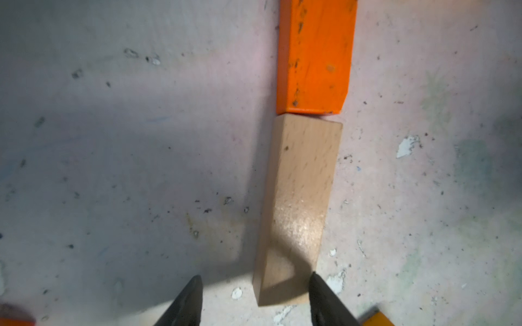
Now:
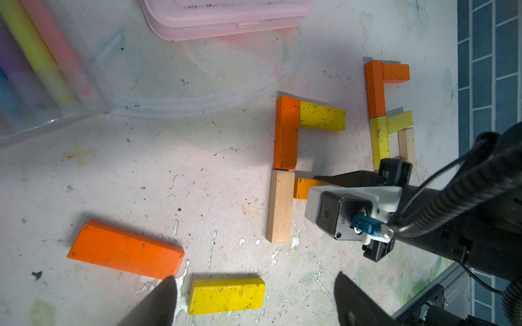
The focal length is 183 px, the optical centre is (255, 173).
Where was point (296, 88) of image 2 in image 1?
out of view
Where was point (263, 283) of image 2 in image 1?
out of view
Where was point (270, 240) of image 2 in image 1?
[265, 302]
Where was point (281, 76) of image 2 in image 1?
out of view
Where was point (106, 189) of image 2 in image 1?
out of view
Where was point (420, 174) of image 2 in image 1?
out of view
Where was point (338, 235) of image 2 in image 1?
moved
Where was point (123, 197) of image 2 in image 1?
out of view
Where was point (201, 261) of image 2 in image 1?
out of view
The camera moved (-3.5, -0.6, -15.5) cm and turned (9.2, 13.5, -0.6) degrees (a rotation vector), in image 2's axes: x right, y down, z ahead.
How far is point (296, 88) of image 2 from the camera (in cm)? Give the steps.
In image 1: out of view, so can't triangulate
Depth by eye ≈ 25.8 cm
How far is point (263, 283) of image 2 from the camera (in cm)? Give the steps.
In image 1: out of view, so can't triangulate
Depth by eye ≈ 23.2 cm
